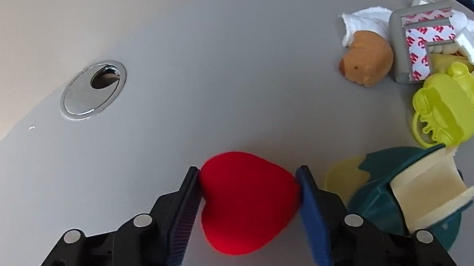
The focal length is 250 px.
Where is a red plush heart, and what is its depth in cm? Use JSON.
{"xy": [251, 197], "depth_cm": 9.9}
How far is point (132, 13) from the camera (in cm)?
19.4
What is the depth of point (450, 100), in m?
0.124
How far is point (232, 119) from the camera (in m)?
0.152
